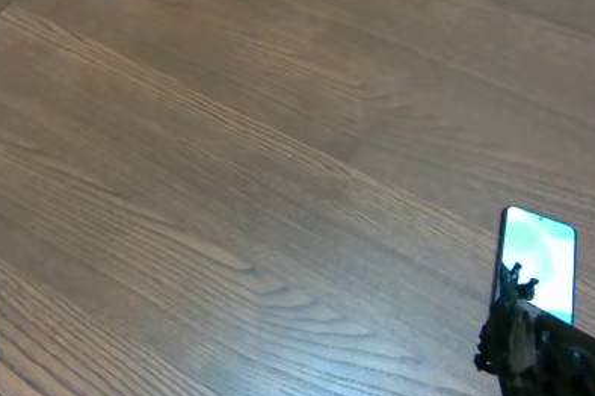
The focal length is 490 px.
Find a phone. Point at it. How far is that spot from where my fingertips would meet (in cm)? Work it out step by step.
Where the fingertips would meet: pixel (221, 330), depth ≈ 9.5 cm
Phone: pixel (538, 238), depth ≈ 52.3 cm
Ahead = object depth − fingertip depth = 52.3 − 9.5 = 42.8 cm
Right of the fingertips ≈ 33.5 cm
Down from the fingertips ≈ 5.3 cm
Straight-line distance = √(ahead² + right² + down²) = √(42.8² + 33.5² + 5.3²) = 54.6 cm
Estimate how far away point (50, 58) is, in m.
0.623
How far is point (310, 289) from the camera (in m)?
0.492
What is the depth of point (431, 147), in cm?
58.3
